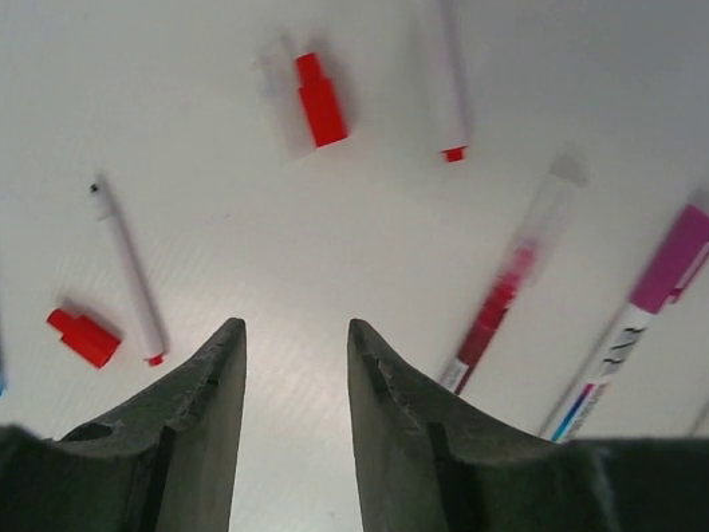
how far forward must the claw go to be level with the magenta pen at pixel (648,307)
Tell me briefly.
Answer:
0.032 m in the pointing direction.
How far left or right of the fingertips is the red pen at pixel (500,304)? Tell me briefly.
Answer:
Best guess: 0.082 m right.
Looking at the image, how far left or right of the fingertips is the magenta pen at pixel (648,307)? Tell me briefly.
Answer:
Just about 0.135 m right.
